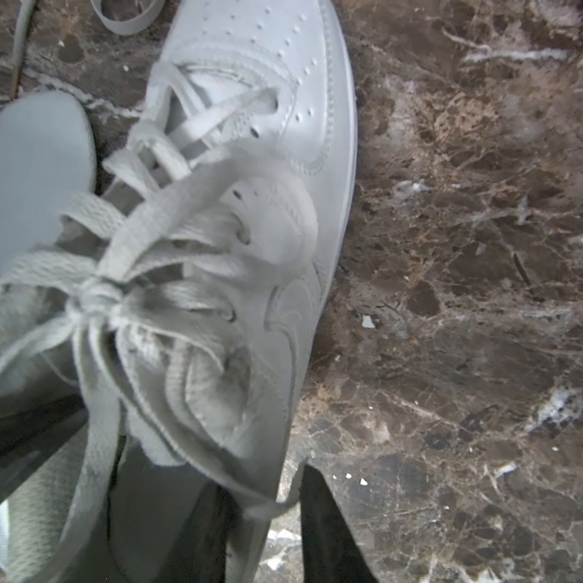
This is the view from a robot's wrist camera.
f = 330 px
The three-part move needed to put the fingertips on the shoe @ <159, 314> is 2.3 centimeters left, 5.3 centimeters up and 0.0 centimeters forward.
